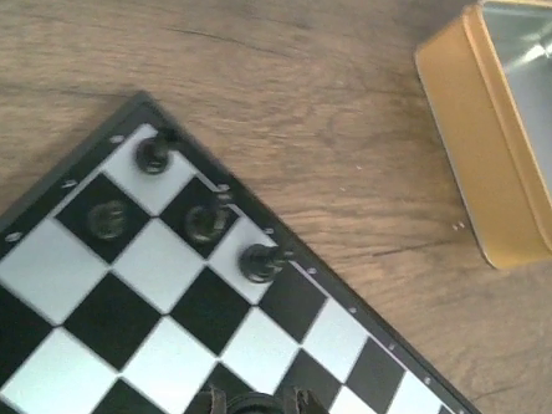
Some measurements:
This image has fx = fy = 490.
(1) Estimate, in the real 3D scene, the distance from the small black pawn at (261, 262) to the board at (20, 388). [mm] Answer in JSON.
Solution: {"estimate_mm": 112}
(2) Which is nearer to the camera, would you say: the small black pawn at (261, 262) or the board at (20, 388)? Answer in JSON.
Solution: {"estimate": "board"}
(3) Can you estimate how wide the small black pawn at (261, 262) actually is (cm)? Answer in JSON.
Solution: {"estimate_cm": 1.9}
